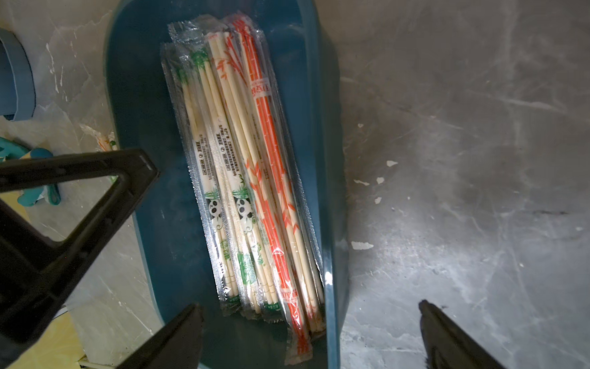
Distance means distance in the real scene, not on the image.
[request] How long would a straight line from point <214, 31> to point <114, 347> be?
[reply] Just about 0.555 meters.
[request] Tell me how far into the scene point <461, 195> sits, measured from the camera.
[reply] 0.132 meters from the camera.
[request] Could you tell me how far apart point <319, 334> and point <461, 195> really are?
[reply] Around 0.139 meters, point to point.
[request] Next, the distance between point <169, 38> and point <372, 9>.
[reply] I get 0.142 meters.
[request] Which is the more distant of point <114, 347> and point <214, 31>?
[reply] Point <114, 347>, it's more distant.
